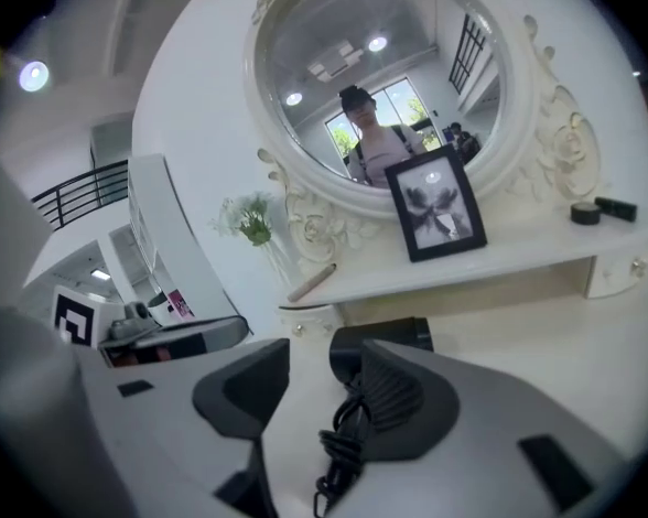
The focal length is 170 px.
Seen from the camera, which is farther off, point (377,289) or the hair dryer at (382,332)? Point (377,289) is further.
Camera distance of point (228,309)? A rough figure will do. I'd estimate 1039mm.
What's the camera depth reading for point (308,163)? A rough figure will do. Roughly 297mm.
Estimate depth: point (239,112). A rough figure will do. The depth is 318mm.
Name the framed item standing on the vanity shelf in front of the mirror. a framed picture
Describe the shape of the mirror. The mirror is rounded, like an oval.
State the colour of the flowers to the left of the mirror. white with green stems
